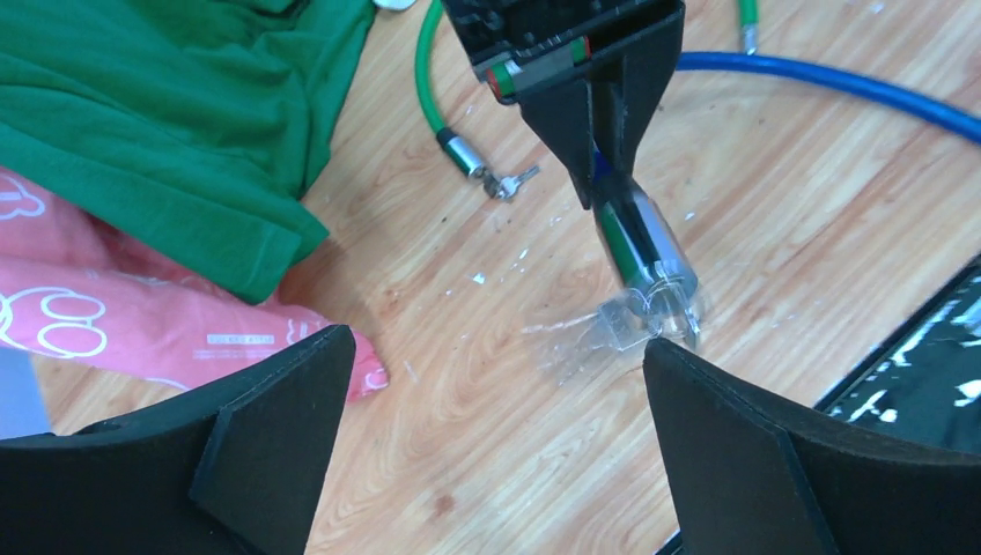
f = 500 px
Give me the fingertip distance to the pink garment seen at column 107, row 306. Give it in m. It measures 0.232 m.
